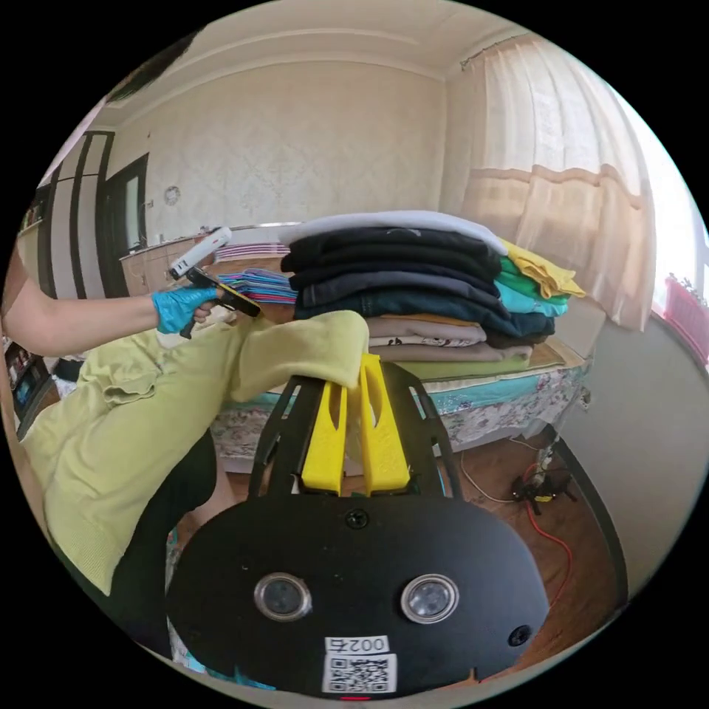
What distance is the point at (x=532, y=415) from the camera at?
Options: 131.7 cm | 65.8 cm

65.8 cm

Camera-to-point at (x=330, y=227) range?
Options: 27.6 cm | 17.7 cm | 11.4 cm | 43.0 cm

27.6 cm

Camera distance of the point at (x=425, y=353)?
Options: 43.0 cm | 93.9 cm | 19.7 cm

43.0 cm

